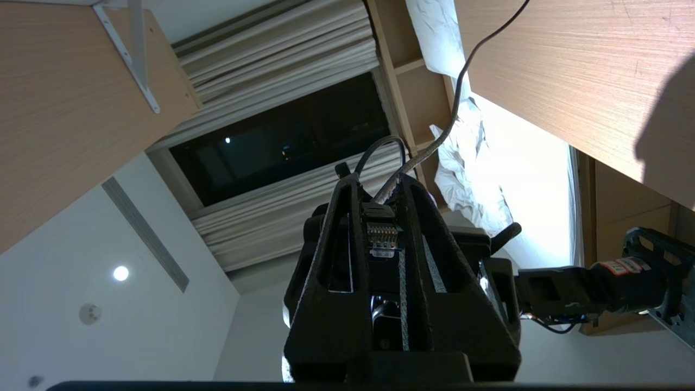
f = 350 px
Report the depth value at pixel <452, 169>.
2.65 m
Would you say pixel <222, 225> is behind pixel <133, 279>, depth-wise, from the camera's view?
yes
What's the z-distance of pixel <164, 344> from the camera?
2.11 m
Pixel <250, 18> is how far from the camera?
2.21 m
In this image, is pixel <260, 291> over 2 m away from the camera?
yes
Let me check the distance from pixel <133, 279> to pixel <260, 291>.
1.17 m
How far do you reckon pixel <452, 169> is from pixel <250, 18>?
1.74 m
